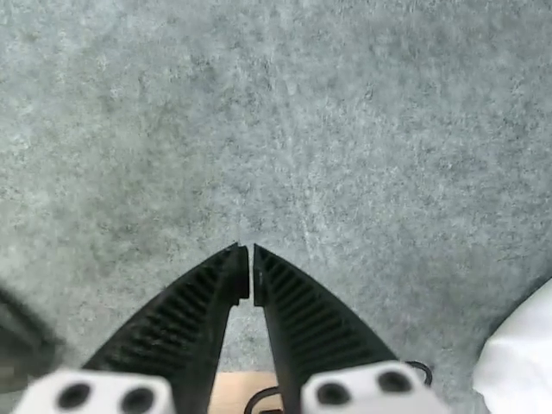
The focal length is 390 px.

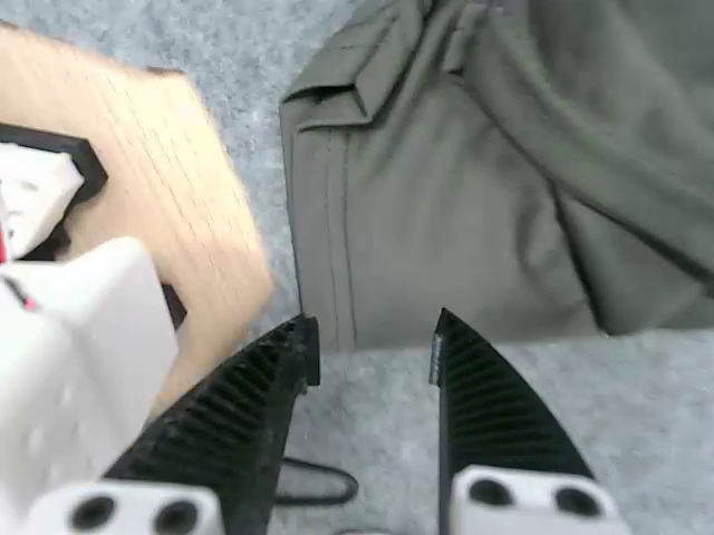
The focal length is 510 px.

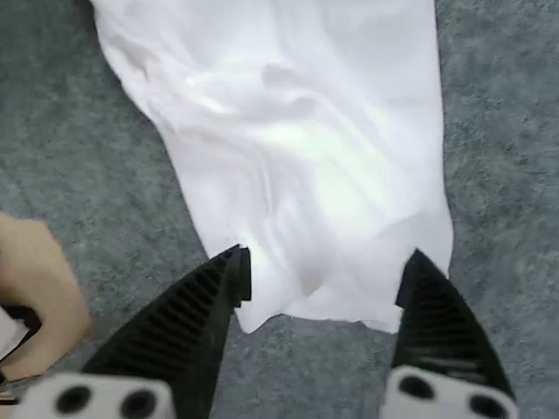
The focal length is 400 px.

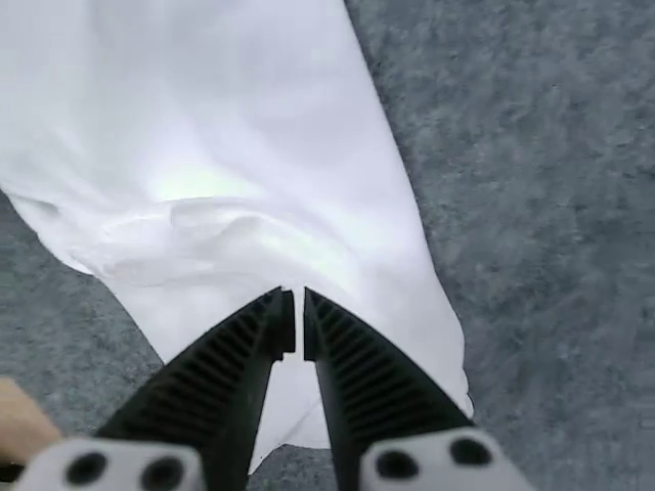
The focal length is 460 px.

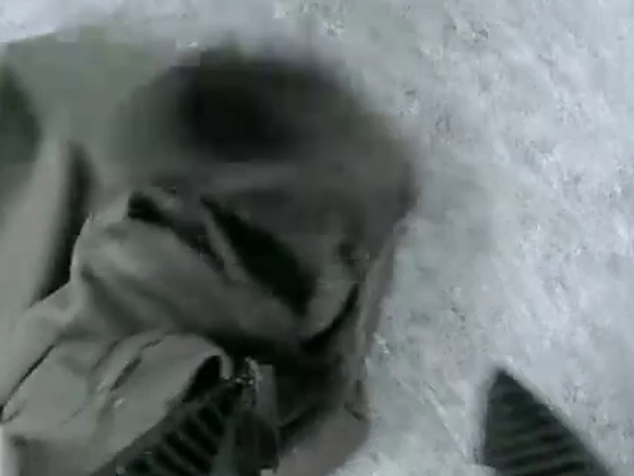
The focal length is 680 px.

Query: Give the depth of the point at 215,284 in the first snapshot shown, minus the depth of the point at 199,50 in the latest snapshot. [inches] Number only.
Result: -3.3
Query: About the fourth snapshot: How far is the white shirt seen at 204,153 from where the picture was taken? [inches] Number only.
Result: 6.7
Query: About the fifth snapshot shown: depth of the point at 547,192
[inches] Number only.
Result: 8.3
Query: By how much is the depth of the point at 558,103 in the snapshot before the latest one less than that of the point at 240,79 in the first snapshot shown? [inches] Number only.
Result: 1.7
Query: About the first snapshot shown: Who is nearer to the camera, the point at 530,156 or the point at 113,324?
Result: point at 530,156
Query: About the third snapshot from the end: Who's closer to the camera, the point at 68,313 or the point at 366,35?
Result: point at 366,35
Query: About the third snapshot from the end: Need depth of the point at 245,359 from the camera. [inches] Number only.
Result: 10.0
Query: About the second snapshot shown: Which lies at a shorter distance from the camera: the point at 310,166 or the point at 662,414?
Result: point at 310,166
